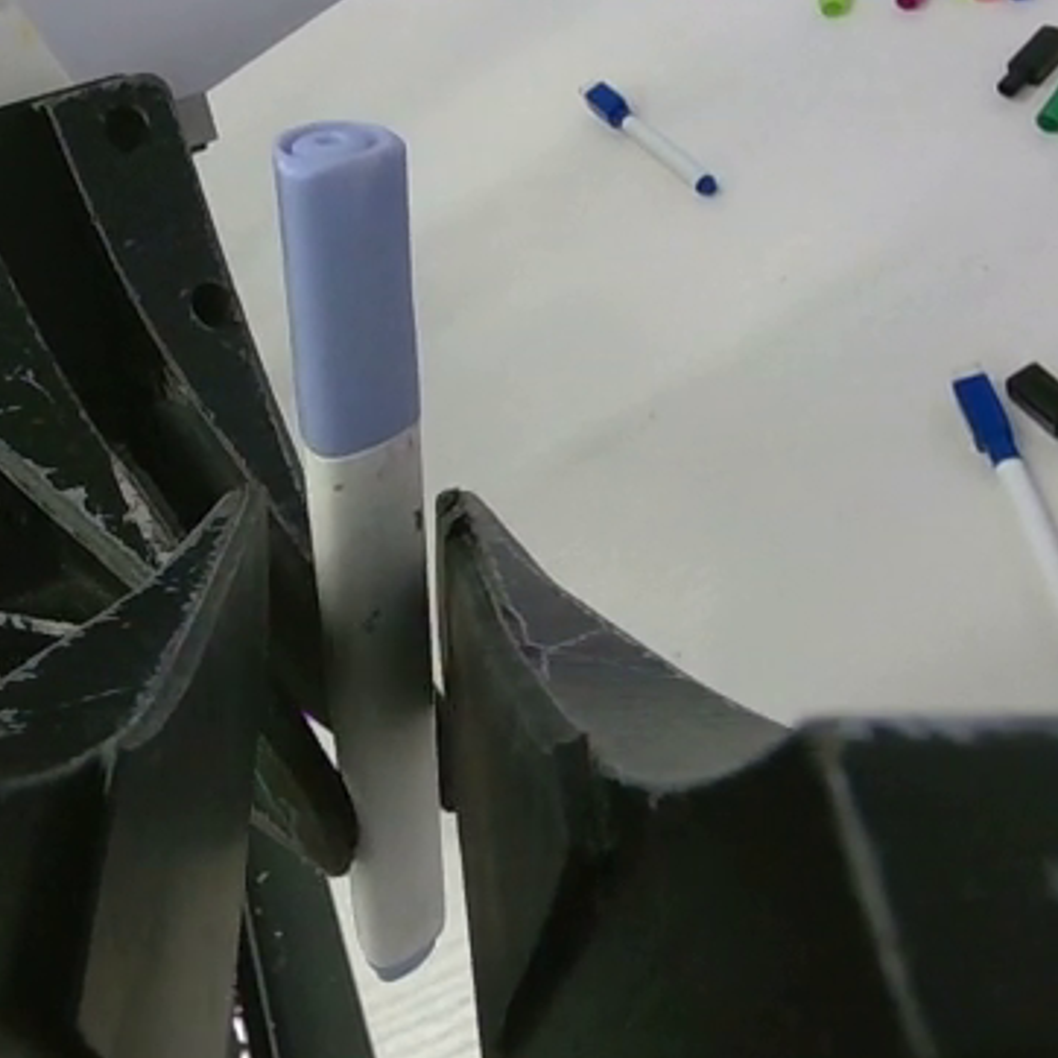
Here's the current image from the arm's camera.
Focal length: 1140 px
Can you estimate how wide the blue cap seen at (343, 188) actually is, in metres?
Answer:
about 0.012 metres
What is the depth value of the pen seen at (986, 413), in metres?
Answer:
about 0.384 metres
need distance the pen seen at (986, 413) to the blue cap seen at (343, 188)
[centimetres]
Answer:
about 35.3 centimetres
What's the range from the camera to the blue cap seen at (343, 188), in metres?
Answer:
about 0.104 metres
